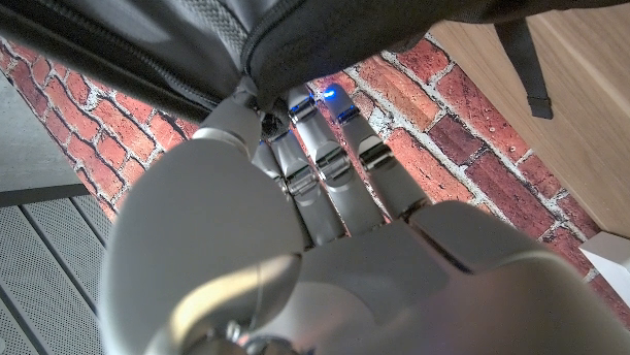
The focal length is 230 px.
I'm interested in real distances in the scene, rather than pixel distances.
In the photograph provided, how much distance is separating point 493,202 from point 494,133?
118 millimetres

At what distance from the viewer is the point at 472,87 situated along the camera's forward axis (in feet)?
1.430

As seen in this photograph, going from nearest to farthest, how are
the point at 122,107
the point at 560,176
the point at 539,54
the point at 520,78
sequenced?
the point at 539,54 < the point at 520,78 < the point at 560,176 < the point at 122,107

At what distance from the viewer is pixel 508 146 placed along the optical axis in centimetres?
42.9

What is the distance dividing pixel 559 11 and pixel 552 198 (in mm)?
324

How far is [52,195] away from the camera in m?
1.168

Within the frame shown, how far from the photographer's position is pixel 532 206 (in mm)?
435

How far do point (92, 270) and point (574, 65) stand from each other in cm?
172.1

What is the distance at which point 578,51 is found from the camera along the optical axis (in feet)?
0.824

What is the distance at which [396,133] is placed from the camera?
1.499 ft

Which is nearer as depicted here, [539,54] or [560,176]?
[539,54]

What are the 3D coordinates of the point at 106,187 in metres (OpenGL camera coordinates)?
(-0.550, -0.024, -0.587)

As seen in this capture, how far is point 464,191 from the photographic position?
445 millimetres

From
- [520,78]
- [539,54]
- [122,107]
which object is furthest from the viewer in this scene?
[122,107]

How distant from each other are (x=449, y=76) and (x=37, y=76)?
1011mm

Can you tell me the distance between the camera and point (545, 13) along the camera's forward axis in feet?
0.830

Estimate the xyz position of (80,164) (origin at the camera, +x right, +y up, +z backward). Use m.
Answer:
(-0.631, 0.032, -0.599)

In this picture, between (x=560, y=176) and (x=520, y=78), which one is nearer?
(x=520, y=78)

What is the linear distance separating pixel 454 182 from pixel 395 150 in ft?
0.402

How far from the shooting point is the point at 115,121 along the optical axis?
56.0 centimetres

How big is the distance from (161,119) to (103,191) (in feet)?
0.835

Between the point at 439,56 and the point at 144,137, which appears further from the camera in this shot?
the point at 144,137

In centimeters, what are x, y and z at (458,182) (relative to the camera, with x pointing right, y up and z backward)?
(27.2, -0.8, -44.6)
